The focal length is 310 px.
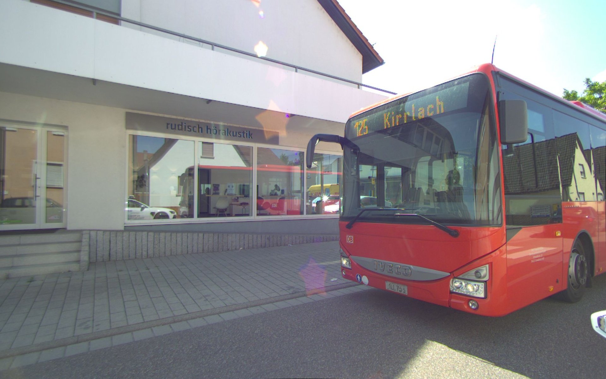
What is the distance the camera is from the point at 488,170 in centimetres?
332

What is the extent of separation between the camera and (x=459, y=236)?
332cm

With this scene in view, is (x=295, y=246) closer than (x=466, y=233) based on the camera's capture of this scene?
No

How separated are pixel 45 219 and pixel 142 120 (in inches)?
125

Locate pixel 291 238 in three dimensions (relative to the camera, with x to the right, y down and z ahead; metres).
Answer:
(-0.43, 1.35, 9.42)

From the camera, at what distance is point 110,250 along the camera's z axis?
271 inches

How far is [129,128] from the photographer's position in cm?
794

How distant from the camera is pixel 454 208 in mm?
3496

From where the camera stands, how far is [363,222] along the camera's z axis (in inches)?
177

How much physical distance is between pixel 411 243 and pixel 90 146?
7684mm

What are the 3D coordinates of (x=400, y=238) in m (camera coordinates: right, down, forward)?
(1.20, 0.57, 3.93)

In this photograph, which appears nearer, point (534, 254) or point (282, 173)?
point (534, 254)

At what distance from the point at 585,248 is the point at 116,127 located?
993 cm

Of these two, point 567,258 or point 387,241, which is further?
point 567,258

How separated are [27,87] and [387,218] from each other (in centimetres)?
763

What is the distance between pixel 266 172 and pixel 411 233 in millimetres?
11906

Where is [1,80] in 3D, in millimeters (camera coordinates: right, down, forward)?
(-5878, -2066, 6007)

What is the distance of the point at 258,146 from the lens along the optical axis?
10114 mm

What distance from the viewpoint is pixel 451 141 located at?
11.7ft

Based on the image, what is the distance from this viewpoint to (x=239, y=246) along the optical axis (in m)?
8.53

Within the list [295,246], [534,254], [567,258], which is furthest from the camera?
[295,246]

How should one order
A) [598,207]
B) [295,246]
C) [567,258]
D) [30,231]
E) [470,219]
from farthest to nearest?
[295,246]
[30,231]
[598,207]
[567,258]
[470,219]

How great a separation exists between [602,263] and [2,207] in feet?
43.7
